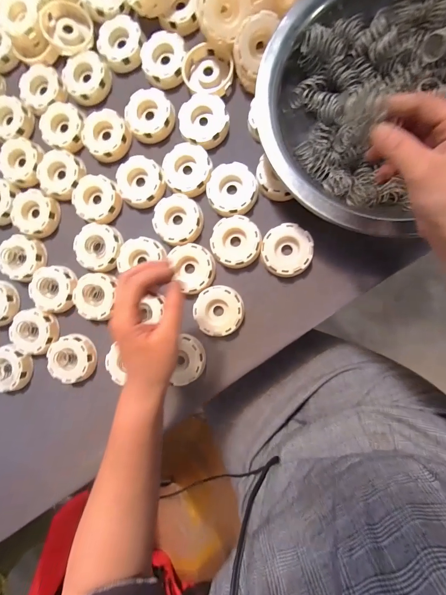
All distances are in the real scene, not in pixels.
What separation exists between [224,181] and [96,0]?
0.32 m

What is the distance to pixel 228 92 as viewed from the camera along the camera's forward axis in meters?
0.42

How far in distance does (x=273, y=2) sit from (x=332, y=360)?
49.1 cm

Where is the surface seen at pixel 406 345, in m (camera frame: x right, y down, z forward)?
(0.638, 0.166, 1.047)

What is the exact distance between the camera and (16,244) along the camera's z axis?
44.6 centimetres

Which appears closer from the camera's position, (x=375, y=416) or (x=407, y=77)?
(x=407, y=77)

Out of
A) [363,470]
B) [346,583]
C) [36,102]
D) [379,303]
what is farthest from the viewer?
[379,303]

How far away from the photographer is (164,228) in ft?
1.37

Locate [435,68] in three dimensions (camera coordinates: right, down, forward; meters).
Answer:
(0.215, -0.232, 0.306)

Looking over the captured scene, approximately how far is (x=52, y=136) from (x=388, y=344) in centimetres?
114.9

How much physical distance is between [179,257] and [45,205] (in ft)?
0.71

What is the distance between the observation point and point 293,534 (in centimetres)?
24.7

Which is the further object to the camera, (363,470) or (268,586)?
(363,470)

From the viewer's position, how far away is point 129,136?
432 millimetres

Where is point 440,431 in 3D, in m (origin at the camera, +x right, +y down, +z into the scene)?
(0.265, 0.163, 0.367)

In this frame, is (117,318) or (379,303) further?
(379,303)

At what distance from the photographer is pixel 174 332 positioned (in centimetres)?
27.8

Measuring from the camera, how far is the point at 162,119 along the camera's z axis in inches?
16.29

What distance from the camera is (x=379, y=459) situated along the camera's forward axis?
253 millimetres

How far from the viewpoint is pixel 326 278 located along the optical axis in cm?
39.5

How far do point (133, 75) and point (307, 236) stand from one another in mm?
348

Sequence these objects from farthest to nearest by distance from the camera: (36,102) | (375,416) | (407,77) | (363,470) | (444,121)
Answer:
(36,102) > (375,416) > (407,77) > (363,470) > (444,121)

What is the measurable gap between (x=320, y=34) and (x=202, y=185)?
0.21 m
